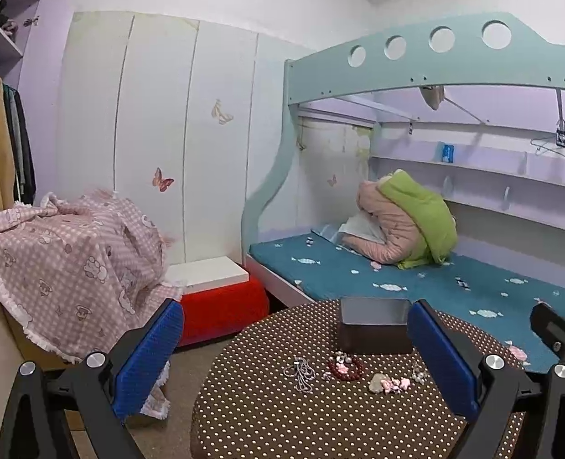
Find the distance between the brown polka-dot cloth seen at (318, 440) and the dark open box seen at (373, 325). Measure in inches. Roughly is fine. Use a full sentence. The 3D distance between the brown polka-dot cloth seen at (318, 440) and the dark open box seen at (373, 325) comes to 9 in.
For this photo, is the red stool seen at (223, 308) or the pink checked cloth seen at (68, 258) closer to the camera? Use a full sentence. The nearer to the camera, of the red stool seen at (223, 308) and the pink checked cloth seen at (68, 258), is the pink checked cloth.
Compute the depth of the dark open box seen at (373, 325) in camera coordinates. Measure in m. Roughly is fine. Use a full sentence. The estimated depth of the dark open box seen at (373, 325) from the camera is 0.43 m.
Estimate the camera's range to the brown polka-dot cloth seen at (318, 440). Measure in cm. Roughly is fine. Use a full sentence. The distance from the camera to the brown polka-dot cloth seen at (318, 440) is 28 cm.
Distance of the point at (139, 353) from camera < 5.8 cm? Nope
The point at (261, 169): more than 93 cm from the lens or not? Yep
